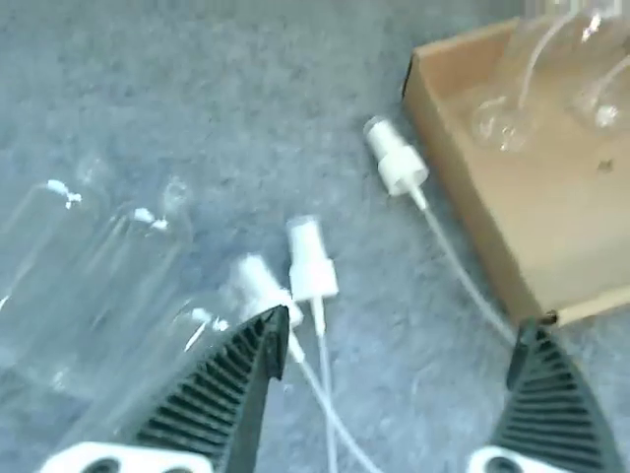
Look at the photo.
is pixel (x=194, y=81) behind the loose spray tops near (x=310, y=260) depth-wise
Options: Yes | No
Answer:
Yes
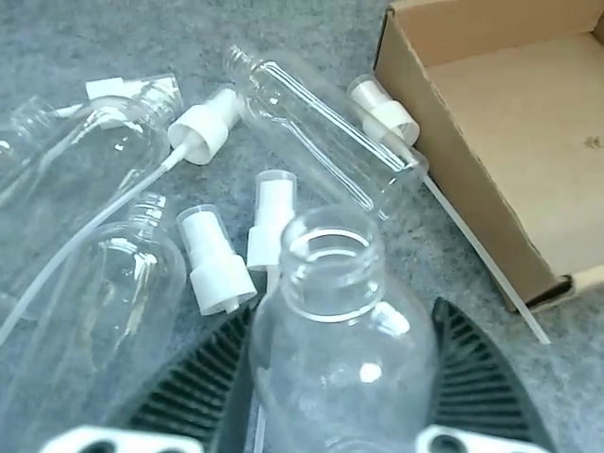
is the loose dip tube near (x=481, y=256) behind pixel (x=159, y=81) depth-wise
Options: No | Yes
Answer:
No
